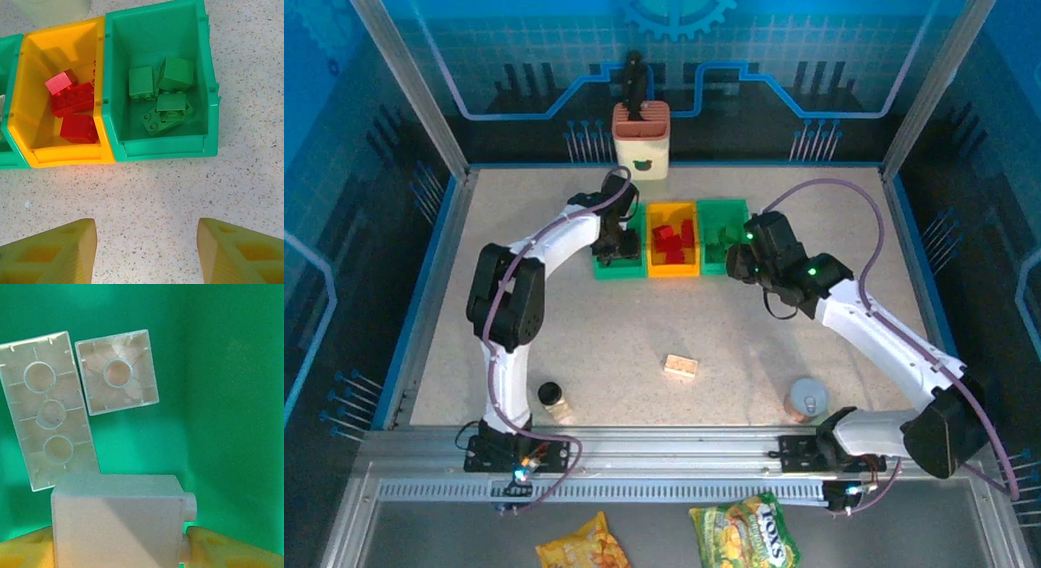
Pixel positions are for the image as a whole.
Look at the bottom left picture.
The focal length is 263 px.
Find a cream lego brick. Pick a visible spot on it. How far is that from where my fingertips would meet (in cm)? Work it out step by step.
Where the fingertips would meet: pixel (124, 541), depth ≈ 9.3 cm
Cream lego brick: pixel (117, 530), depth ≈ 7.7 cm
Ahead = object depth - fingertip depth = 7.7 - 9.3 = -1.6 cm
Right of the fingertips ≈ -0.2 cm
Down from the fingertips ≈ -0.9 cm
Total distance = √(ahead² + right² + down²) = √((-1.6)² + (-0.2)² + (-0.9)²) = 1.8 cm
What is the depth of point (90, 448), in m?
0.117
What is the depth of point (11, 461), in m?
0.129
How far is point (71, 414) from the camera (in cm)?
11.4
